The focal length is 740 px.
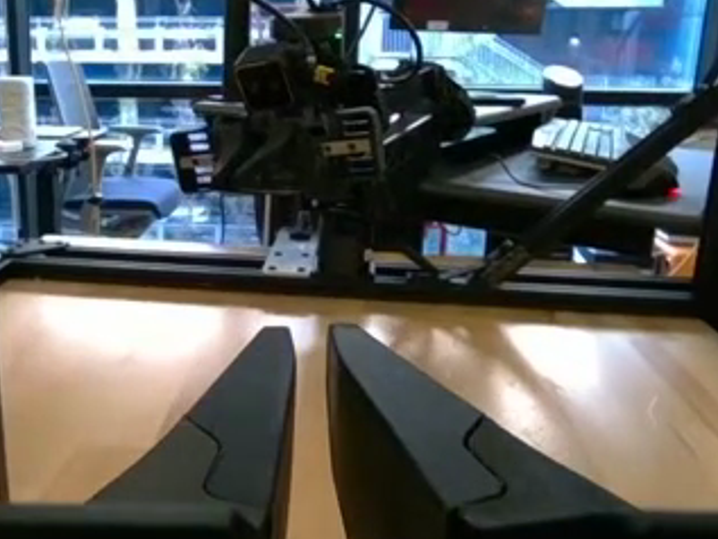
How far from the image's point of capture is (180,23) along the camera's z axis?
3242 millimetres

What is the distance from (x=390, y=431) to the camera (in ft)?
0.24

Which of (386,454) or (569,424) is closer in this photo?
(386,454)

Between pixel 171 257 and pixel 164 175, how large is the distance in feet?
8.62

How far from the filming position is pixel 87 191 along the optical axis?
2927 mm

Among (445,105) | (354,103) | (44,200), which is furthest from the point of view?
(44,200)

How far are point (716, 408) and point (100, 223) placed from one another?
278.4 cm

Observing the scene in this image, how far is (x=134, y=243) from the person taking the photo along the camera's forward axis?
2.860 ft

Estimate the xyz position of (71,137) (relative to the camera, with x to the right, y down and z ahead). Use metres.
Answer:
(-1.010, -0.464, 2.431)

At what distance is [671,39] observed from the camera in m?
3.58

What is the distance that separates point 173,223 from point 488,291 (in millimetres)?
2591

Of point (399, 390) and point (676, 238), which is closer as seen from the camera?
point (399, 390)

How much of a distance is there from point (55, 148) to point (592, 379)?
202.7 centimetres

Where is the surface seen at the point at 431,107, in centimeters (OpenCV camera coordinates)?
(8.2, -19.3, 88.7)

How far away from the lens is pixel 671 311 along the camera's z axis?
0.78 meters

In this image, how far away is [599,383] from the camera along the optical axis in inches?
24.43

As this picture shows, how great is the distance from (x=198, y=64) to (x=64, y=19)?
0.67 m

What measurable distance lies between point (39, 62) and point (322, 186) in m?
3.15

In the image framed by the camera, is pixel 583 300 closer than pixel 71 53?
Yes

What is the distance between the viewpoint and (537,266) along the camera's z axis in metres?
0.88

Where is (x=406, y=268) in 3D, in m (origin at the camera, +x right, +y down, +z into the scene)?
(0.049, -0.002, 0.840)

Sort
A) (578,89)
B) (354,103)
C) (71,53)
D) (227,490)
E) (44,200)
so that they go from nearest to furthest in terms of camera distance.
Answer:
1. (227,490)
2. (354,103)
3. (44,200)
4. (578,89)
5. (71,53)

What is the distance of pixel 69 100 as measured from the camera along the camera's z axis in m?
2.93
